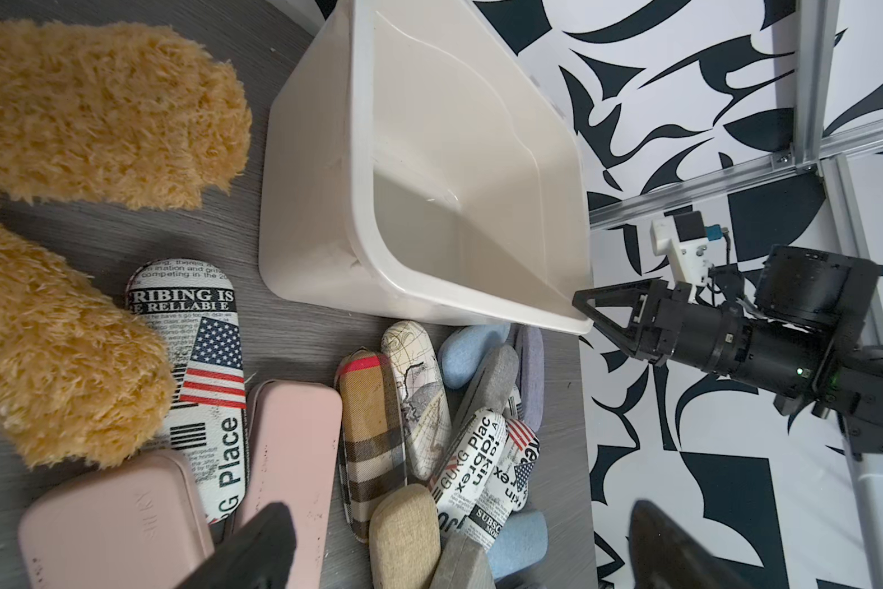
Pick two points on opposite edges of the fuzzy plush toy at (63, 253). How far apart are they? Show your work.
Actual size ≈ 17.8 cm
Edges: (48, 463), (80, 26)
Apparent size = √((80 - 48)² + (463 - 26)²) = 438 px
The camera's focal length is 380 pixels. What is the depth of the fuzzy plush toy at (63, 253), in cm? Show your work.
Depth = focal length · actual size / apparent size = 380 · 17.8 / 438 = 15.4 cm
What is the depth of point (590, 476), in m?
0.85
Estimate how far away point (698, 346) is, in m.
0.34
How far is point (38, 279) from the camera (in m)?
0.17
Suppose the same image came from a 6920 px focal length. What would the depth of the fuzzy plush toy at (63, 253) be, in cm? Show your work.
Depth = focal length · actual size / apparent size = 6920 · 17.8 / 438 = 281.2 cm
